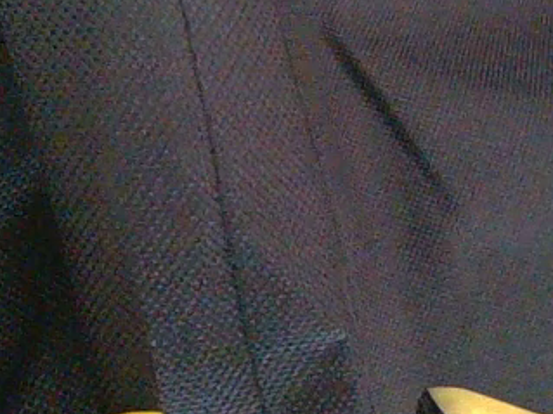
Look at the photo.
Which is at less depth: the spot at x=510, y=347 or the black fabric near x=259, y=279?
The black fabric near x=259, y=279.
